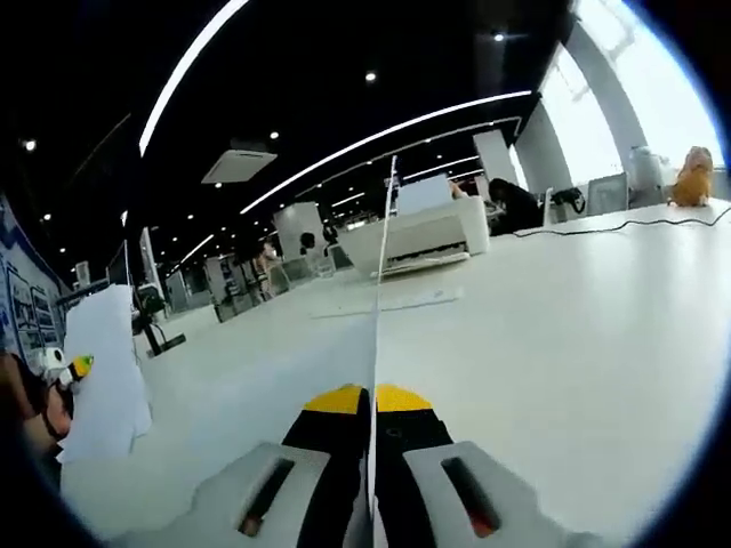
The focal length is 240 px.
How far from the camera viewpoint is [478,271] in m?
0.435

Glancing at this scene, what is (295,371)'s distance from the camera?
9.99 inches

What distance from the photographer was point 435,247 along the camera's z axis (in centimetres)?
65.4

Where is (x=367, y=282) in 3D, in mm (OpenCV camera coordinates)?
(3, 14, 688)

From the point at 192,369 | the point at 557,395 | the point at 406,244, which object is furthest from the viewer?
the point at 406,244

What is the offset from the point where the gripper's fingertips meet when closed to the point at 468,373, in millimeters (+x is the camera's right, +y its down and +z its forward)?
(67, 18, 34)

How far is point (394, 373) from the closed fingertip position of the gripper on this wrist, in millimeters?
77

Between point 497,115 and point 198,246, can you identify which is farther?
point 198,246

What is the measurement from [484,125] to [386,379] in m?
5.431

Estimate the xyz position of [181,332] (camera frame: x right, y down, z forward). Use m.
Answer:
(-1.486, 0.442, 1.478)

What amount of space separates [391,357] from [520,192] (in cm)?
236.3

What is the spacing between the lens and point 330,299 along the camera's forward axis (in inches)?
23.60

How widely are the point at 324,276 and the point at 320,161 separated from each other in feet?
12.342

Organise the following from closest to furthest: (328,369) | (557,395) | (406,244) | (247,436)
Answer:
(557,395) → (247,436) → (328,369) → (406,244)

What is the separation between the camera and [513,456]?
0.253 feet

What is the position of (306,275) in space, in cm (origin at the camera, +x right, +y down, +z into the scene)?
(-79.6, -2.8, 316.4)

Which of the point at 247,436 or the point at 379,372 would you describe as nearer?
the point at 247,436

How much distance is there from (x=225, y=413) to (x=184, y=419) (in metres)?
0.061

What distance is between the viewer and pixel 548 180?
11.758ft

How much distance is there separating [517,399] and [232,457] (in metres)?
0.201

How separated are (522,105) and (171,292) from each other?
732.5cm

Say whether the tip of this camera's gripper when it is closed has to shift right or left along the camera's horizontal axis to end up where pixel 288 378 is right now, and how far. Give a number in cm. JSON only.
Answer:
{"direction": "left", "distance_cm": 9.7}

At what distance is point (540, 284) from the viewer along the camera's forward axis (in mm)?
264

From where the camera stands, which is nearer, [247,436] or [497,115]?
[247,436]

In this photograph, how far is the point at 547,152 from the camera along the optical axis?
3160 mm

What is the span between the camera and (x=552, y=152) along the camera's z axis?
9.725 ft

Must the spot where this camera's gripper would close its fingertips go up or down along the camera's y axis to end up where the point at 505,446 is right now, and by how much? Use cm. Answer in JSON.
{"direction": "down", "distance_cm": 3.2}
